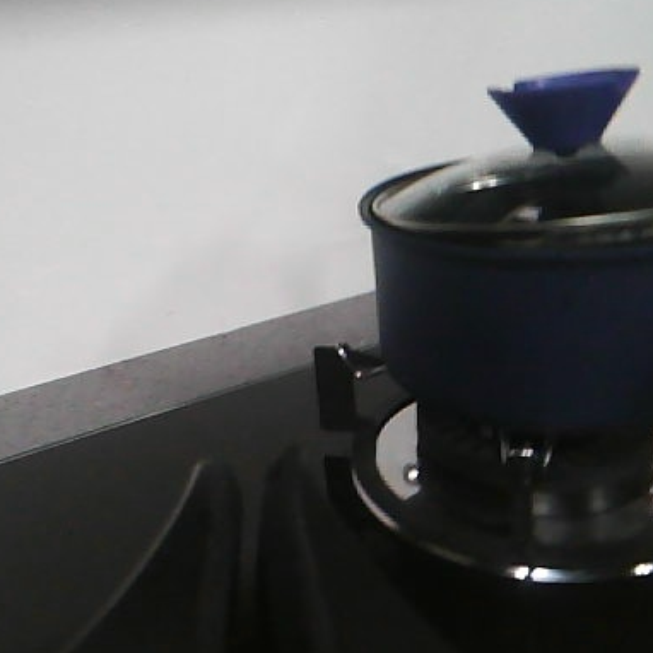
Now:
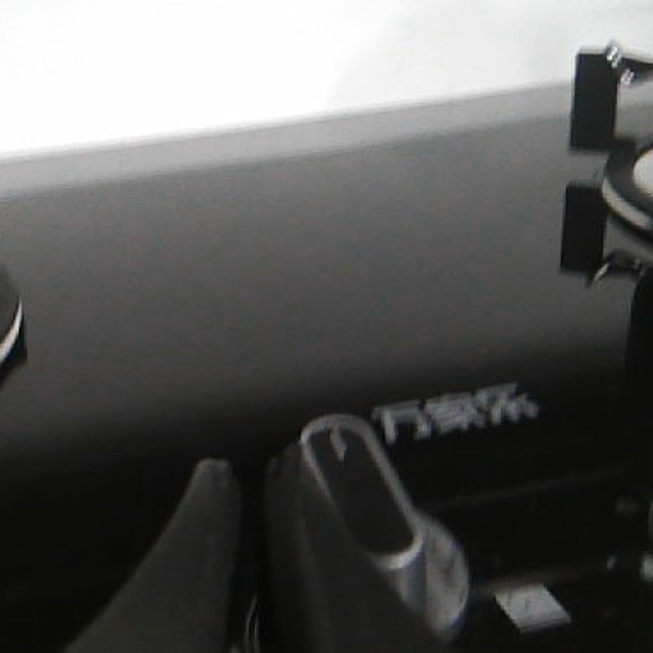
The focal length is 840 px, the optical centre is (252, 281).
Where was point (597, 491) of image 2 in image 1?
out of view
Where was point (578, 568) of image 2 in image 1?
out of view
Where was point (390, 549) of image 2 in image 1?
out of view
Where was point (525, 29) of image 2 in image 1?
[291, 265]
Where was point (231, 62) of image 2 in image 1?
[15, 327]
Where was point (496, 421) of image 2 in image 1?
out of view
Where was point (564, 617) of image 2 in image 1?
out of view
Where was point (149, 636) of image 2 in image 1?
on the gripper
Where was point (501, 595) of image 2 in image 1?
out of view
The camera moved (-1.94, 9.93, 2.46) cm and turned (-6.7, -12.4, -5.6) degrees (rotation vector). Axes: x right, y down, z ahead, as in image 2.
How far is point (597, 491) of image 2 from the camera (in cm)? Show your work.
Match in image 1: out of view, so can't triangulate
Depth by eye: about 21.9 cm
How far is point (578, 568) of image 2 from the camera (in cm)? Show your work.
Match in image 1: out of view, so can't triangulate
Depth by eye: about 19.6 cm
